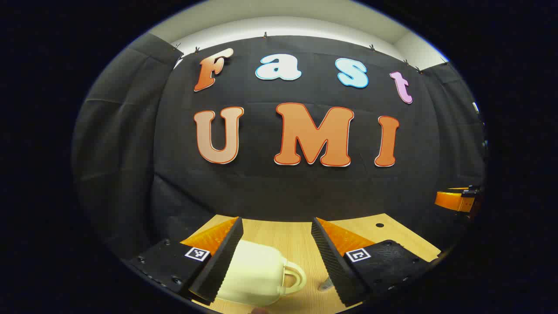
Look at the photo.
Operator: Tell me if the spot at (x=200, y=116) is beyond 28cm from the camera. Reply YES or NO.
Robot: YES
Operator: The wooden table at pixel (x=283, y=237) is how far from the camera, in centimetres?
Robot: 56.5cm
Operator: What's the depth to the spot at (x=268, y=158), in centimetres?
Robot: 69.0cm
Operator: whats closer to the camera the spot at (x=270, y=149) or the spot at (x=221, y=250)
Robot: the spot at (x=221, y=250)
Operator: How far apart are the spot at (x=270, y=149) and the wooden table at pixel (x=283, y=237) in real space, point to point, in centimetres?
Robot: 49.1cm
Operator: Say the depth of the spot at (x=236, y=158). Report lengths in centimetres.
Robot: 70.8cm
Operator: distance camera the spot at (x=272, y=173)
Report lengths in centimetres.
Robot: 70.7cm
Operator: In the actual world, the spot at (x=200, y=116) is how far from the spot at (x=272, y=173), in centimetres?
Robot: 54.3cm
